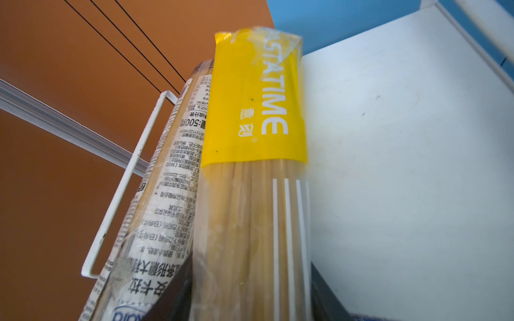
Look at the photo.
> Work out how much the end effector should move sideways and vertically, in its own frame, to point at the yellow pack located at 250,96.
2 millimetres right, 69 millimetres up
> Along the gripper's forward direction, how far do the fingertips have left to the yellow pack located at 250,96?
45 millimetres
